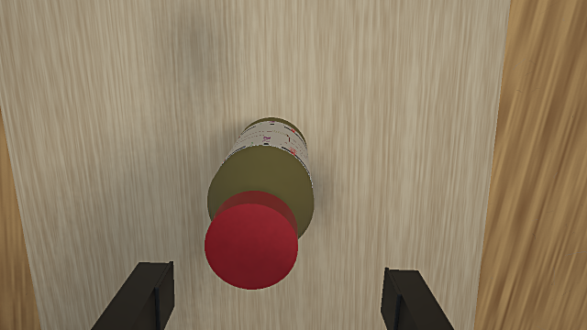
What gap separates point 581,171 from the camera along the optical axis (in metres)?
0.271

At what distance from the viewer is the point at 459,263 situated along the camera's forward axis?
0.286m

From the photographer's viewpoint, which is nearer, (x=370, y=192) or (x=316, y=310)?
(x=370, y=192)

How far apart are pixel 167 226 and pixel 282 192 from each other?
0.150m

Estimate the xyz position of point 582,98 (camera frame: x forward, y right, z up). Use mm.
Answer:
(260, 175, 40)

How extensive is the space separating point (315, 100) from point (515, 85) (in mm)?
119

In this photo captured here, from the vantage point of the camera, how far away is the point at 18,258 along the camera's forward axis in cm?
28.7

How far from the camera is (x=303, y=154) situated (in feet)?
0.681

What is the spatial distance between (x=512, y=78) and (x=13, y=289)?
35.1cm

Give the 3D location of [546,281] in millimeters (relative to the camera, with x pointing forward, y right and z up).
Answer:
(291, 171, -79)

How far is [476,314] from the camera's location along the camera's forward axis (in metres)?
0.298

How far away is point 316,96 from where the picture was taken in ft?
0.846

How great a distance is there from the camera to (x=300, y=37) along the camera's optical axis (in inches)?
9.81

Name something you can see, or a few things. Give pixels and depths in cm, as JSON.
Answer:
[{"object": "bottle", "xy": [259, 207], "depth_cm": 13.4}]

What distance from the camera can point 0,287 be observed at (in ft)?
0.960

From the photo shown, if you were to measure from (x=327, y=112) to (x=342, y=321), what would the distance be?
5.72 inches

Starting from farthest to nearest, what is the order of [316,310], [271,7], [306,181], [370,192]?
[316,310] > [370,192] > [271,7] > [306,181]

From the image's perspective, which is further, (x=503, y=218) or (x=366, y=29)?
(x=503, y=218)
